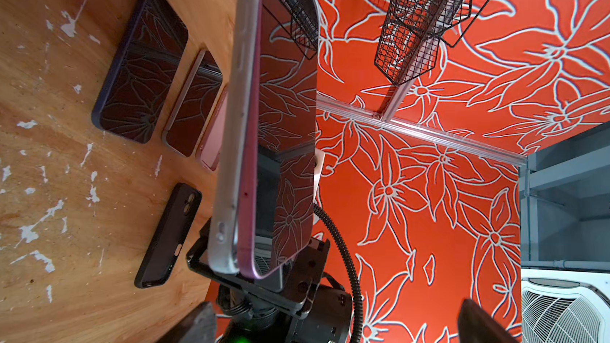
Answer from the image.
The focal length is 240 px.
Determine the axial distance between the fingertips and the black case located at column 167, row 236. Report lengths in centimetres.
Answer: 24.2 cm
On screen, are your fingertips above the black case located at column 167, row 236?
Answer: no
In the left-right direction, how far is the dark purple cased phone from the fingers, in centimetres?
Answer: 20.1 cm left
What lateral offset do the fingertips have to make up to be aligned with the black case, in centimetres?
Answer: 25.6 cm left
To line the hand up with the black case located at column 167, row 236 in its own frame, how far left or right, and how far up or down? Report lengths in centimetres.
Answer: 25.6 cm left, 16.5 cm down
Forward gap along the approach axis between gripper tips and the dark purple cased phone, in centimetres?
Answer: 22.2 cm
